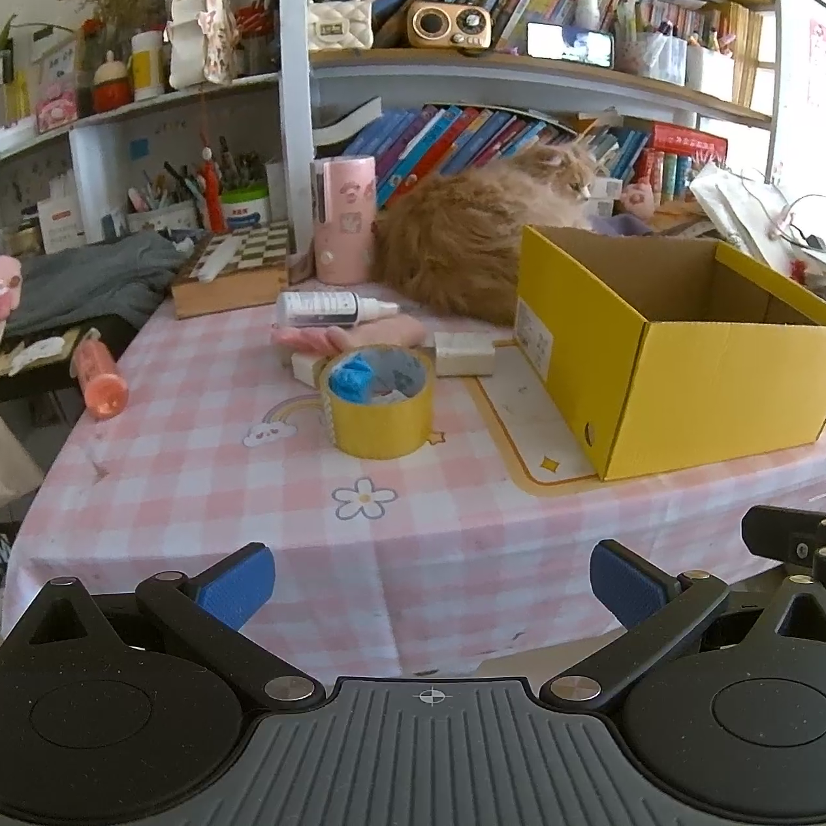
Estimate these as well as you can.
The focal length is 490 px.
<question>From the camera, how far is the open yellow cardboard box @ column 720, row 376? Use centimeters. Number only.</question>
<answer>27.9</answer>
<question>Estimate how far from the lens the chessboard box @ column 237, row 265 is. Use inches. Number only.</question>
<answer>21.8</answer>
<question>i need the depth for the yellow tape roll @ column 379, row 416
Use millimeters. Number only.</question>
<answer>321</answer>
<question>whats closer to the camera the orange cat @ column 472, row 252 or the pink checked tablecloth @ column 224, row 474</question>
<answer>pink checked tablecloth</answer>
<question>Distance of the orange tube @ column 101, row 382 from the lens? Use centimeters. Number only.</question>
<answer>35.5</answer>
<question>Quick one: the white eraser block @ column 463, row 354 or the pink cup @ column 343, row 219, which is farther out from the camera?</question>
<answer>pink cup</answer>
